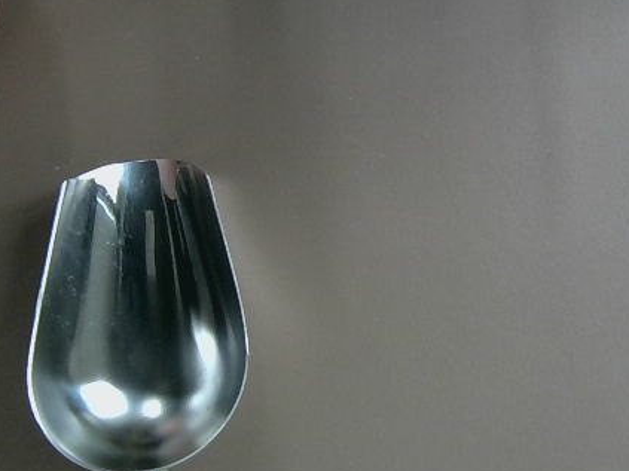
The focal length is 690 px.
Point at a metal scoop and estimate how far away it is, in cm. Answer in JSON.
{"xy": [137, 345], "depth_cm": 32.7}
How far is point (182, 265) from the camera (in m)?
0.33
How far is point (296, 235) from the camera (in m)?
0.36
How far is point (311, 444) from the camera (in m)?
0.36
